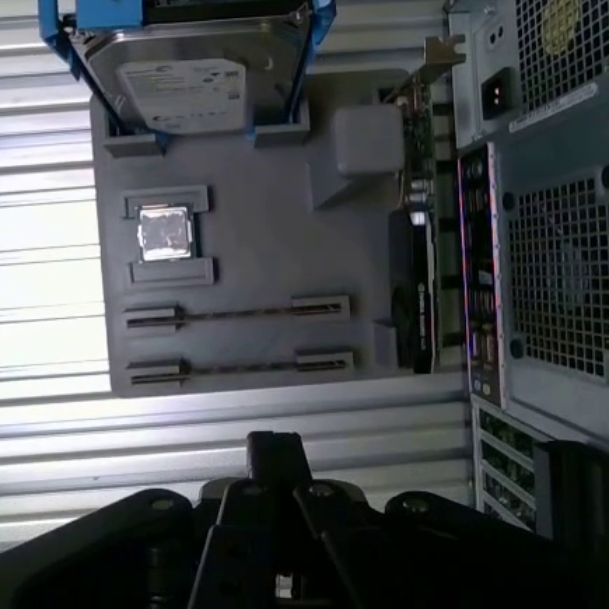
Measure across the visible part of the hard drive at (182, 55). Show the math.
Physical span: about 11.0 cm
Opposite edges: (66, 60), (314, 50)
Apparent span = sqrt((314 - 66)^2 + (60 - 50)^2) = 248 px
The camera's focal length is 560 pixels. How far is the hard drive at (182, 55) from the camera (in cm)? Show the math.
Depth = focal length * physical span / apparent span = 560 * 11.0 / 248 = 24.8 cm
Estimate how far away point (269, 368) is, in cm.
37.0
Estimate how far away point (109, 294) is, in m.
0.37
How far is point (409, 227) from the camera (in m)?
0.30
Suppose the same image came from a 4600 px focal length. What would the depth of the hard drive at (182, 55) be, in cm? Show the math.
Depth = focal length * physical span / apparent span = 4600 * 11.0 / 248 = 204.0 cm
